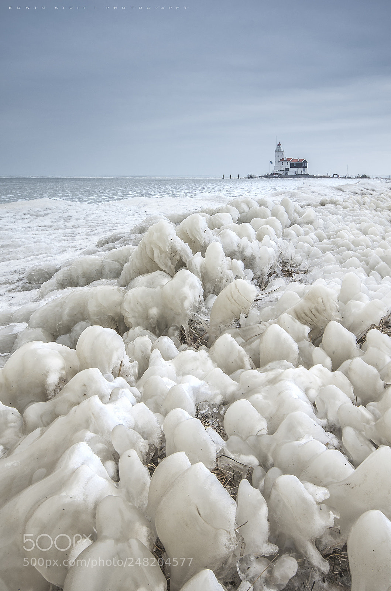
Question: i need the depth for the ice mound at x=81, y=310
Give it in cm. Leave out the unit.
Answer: 295.7

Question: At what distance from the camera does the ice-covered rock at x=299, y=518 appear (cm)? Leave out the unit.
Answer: 126.5

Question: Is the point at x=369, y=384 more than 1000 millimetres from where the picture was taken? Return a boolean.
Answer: true

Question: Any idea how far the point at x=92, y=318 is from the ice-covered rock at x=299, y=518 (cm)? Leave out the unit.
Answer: 200.1

